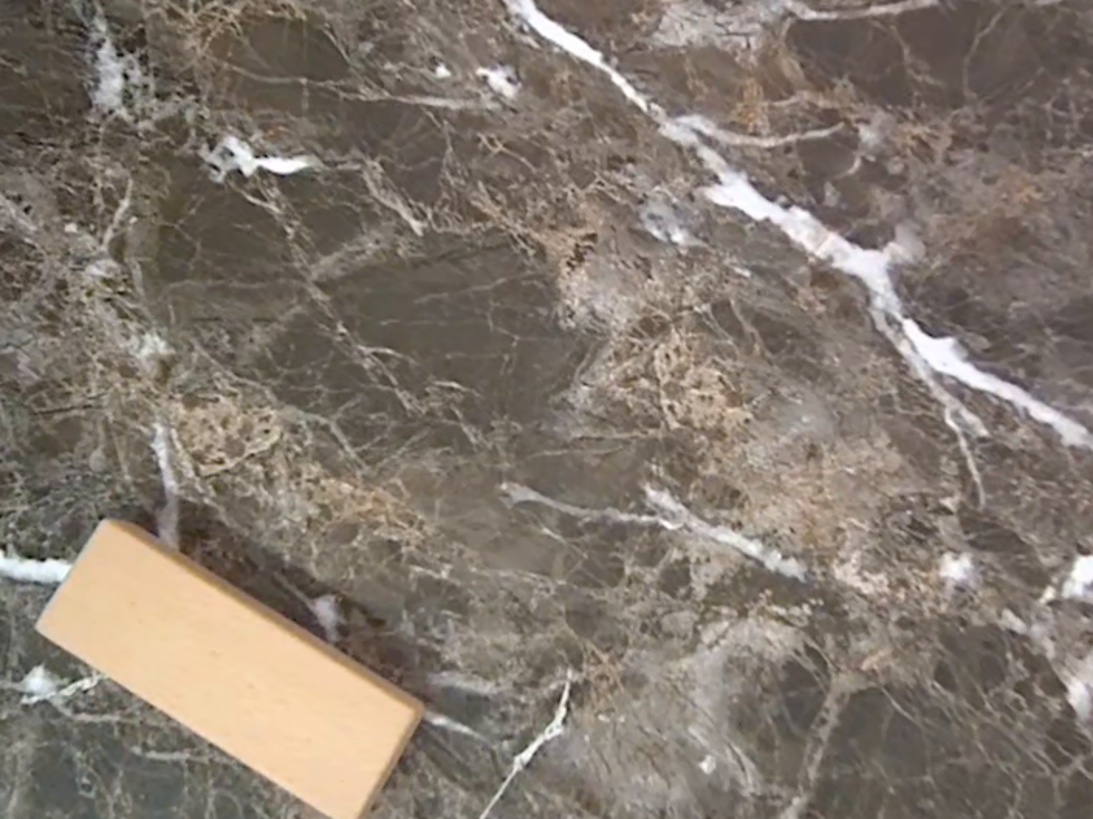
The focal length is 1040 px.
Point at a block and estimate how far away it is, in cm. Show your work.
Location: (304, 717)
Opposite edges: (70, 572), (390, 770)
Apparent size = sqrt((390 - 70)^2 + (770 - 572)^2) = 376 px
Physical size: about 8.9 cm
Depth = focal length * physical size / apparent size = 1040 * 8.9 / 376 = 24.6 cm
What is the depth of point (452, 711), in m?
0.264
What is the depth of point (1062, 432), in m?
0.287
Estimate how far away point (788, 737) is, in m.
0.267
